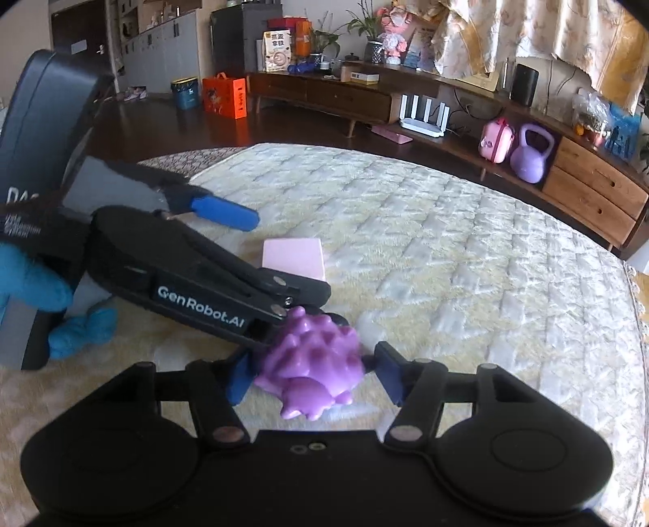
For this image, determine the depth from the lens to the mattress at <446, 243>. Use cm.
about 24.1 cm

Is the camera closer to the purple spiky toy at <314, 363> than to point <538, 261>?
yes

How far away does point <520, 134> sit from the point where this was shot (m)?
about 1.035 m

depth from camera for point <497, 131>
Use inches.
about 42.0 in

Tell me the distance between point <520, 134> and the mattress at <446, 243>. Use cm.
about 129.1 cm

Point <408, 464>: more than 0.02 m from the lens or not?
yes

